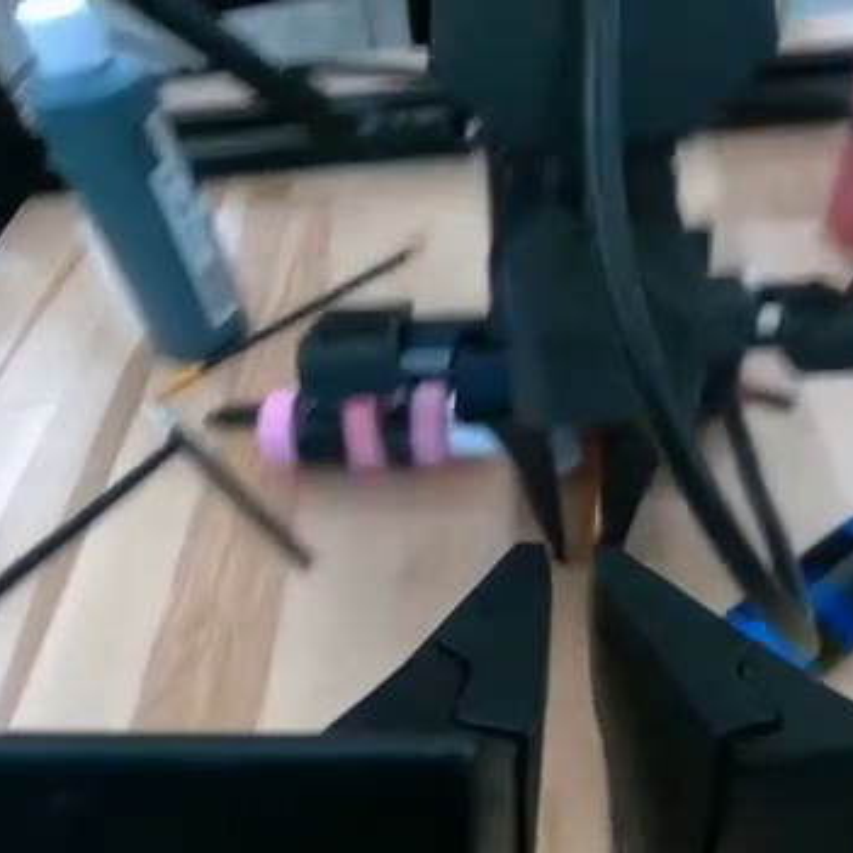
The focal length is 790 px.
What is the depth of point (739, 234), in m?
0.431
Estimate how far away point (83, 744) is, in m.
0.035
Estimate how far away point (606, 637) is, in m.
0.091
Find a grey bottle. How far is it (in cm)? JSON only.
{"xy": [91, 93], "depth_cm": 30.1}
